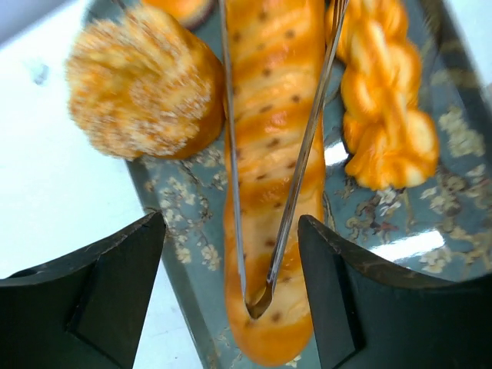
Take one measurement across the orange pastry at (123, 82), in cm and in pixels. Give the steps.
Actual size ≈ 12.0 cm
Edge pixels: (68, 84), (223, 81)
Size in the image = √((223 − 68)² + (84 − 81)²) = 155 px
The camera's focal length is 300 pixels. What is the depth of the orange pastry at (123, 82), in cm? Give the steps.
Distance from the camera = focal length × actual size / size in the image = 300 × 12.0 / 155 = 23.2 cm
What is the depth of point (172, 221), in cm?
30.9
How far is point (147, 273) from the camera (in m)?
0.129
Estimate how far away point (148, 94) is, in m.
0.255
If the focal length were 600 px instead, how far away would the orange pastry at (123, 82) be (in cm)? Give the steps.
Distance from the camera = focal length × actual size / size in the image = 600 × 12.0 / 155 = 46.5 cm
